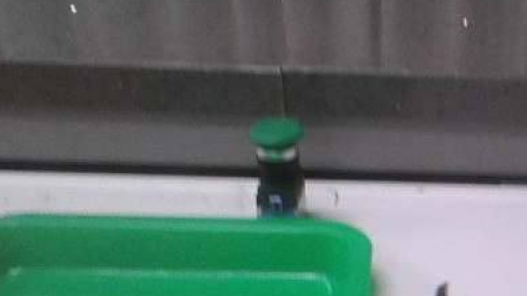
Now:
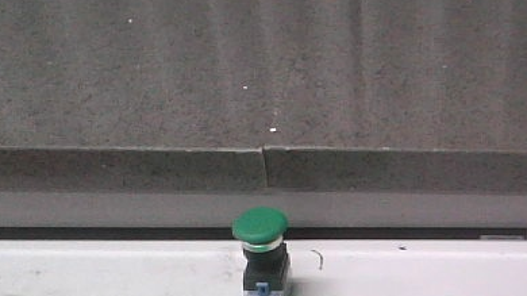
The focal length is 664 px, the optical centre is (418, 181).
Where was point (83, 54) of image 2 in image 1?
[105, 8]
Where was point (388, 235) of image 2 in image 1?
[406, 179]
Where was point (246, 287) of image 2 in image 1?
[259, 203]
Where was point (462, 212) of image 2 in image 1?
[483, 153]
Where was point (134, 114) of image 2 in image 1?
[153, 47]
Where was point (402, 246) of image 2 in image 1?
[421, 188]
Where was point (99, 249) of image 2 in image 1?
[109, 181]
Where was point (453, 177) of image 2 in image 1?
[474, 109]
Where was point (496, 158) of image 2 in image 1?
[519, 88]
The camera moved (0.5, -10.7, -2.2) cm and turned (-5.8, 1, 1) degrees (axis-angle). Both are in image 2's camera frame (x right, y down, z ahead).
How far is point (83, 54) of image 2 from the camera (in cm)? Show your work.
In image 1: (105, 8)
Lens distortion: small
With the camera's turn undone = (105, 8) rotated by (5.8, -1, -1) degrees = (77, -62)
Shift in y = -62 − 54 = -116 px
Pixels from centre = -62 − 181 = -243 px
Depth = (focal length × move down − pixels from centre × move ahead) / shift = (664 × (-10.7) − (-243) × (-2.2)) / (-116) = (-7104.8 − 534.6) / (-116) = -7639.4 / (-116) = 65.9 cm
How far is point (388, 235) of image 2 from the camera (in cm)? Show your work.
In image 1: (406, 179)
Lens distortion: small
With the camera's turn undone = (406, 179) rotated by (5.8, -1, -1) degrees = (394, 112)
Shift in y = 112 − 235 = -123 px
Pixels from centre = 112 − 181 = -69 px
Depth = (focal length × move down − pixels from centre × move ahead) / shift = (664 × (-10.7) − (-69) × (-2.2)) / (-123) = (-7104.8 − 151.8) / (-123) = -7256.6 / (-123) = 59.0 cm
